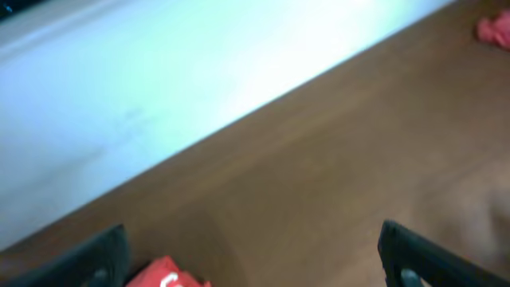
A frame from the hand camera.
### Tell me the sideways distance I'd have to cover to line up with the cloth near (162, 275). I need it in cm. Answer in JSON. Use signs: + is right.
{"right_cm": -14}

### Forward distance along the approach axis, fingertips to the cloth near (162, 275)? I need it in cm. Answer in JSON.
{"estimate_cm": 19}

